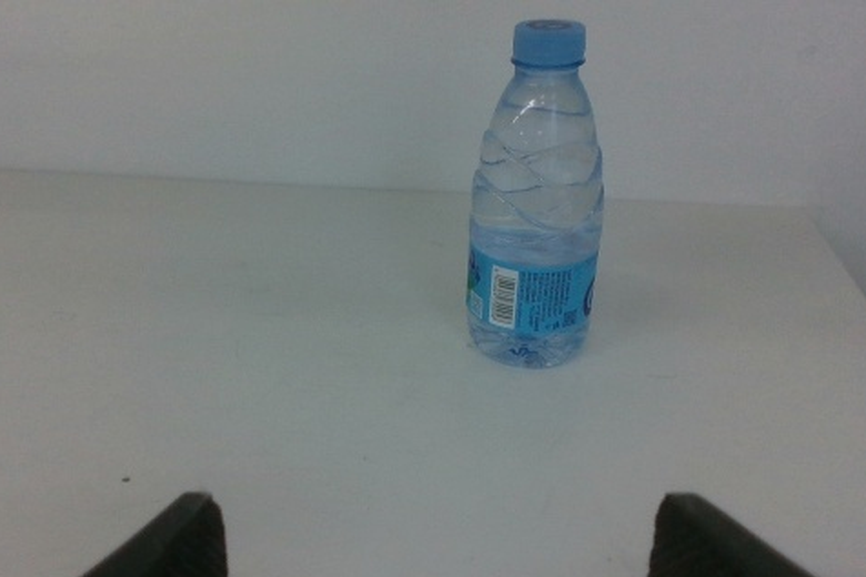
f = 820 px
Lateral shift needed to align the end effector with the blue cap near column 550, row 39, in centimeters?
Right: 5.6 centimeters
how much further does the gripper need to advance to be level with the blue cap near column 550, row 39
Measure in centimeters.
Around 26.7 centimeters
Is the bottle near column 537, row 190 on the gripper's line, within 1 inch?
Nope
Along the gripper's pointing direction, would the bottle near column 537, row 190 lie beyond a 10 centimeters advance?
Yep
